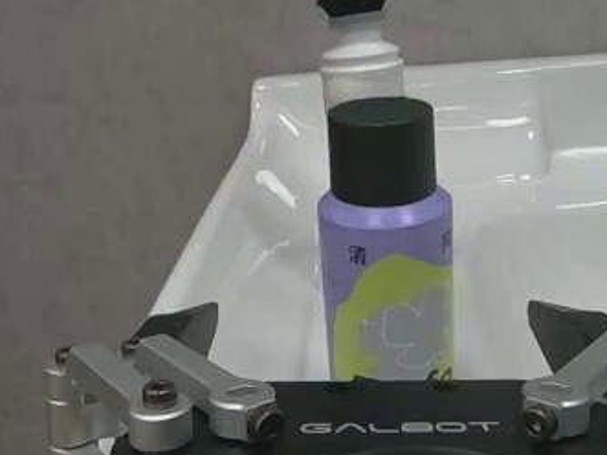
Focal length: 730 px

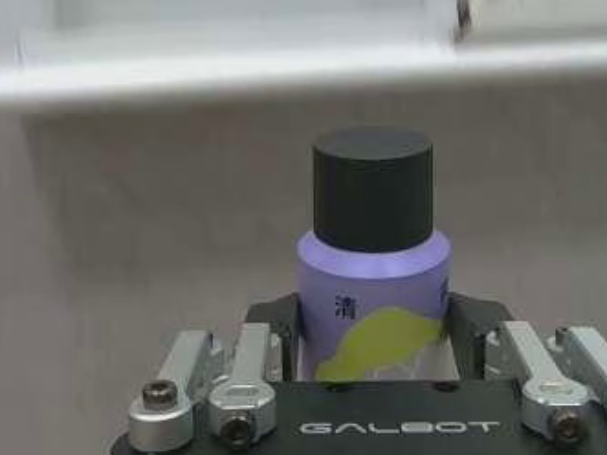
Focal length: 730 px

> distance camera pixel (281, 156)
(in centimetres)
Approx. 52.4 centimetres
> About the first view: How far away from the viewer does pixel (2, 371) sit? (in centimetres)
Approx. 68.7 centimetres
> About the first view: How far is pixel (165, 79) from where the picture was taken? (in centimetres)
Approx. 56.5 centimetres
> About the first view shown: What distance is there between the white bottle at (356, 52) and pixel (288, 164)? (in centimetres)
Approx. 16.8 centimetres
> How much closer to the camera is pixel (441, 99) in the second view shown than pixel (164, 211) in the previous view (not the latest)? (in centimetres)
9.1 centimetres
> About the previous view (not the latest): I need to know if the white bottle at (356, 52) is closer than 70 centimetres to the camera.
Yes
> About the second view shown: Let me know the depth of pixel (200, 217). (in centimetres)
Approx. 52.7 centimetres
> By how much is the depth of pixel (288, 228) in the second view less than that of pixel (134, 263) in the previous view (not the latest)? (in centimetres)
10.1 centimetres
